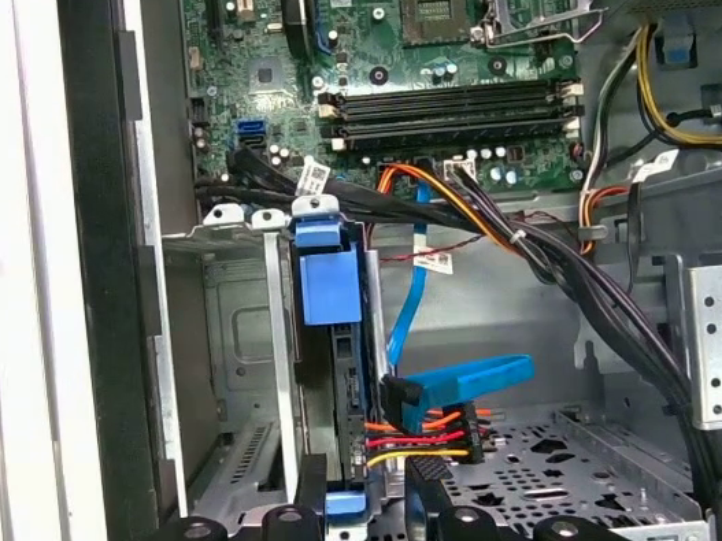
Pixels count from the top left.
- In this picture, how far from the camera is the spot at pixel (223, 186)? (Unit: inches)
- ~11.6in
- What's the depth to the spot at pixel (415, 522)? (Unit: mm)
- ~133mm
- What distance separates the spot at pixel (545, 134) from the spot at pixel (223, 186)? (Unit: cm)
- ~20.2cm
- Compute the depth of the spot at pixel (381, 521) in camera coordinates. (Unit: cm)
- ~20.9cm
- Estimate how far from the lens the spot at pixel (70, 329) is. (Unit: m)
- ~0.352m
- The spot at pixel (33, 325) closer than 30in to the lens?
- Yes
